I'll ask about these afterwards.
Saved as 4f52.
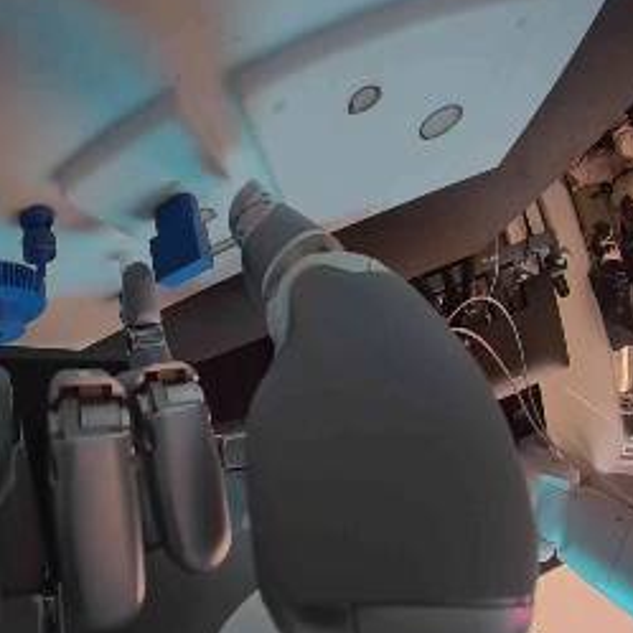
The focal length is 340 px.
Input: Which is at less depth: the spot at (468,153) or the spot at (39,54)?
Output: the spot at (39,54)
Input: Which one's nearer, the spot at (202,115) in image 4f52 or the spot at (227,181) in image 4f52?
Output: the spot at (202,115) in image 4f52
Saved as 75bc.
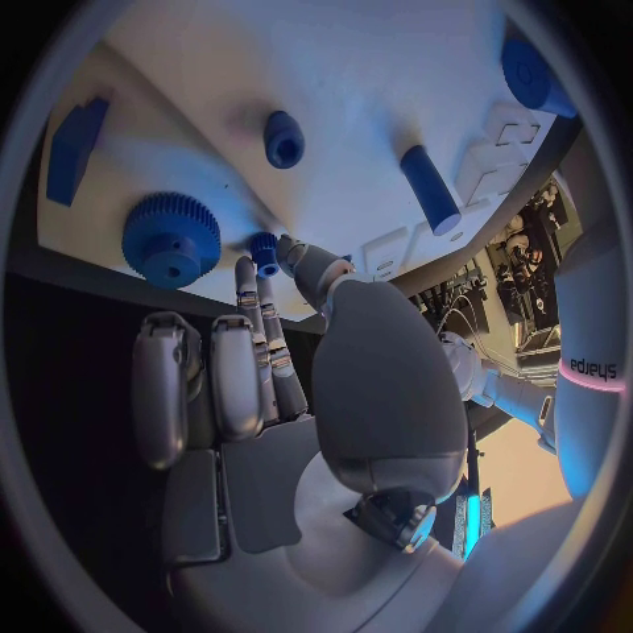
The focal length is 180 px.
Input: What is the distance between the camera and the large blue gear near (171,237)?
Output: 7.4 centimetres
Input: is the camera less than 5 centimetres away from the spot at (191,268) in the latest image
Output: nope
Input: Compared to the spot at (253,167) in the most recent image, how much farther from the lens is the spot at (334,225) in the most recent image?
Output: 6.7 centimetres
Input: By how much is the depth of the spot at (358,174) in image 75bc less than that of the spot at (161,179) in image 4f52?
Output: 2.6 centimetres
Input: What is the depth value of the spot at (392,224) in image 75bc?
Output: 15.6 centimetres
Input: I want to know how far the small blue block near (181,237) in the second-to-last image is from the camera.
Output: 11.7 centimetres
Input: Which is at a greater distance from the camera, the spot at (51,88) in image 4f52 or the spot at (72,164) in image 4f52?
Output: the spot at (72,164) in image 4f52
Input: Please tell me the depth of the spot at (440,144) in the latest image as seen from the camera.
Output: 6.8 centimetres
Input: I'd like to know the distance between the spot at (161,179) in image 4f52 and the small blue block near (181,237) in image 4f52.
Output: 1.9 centimetres
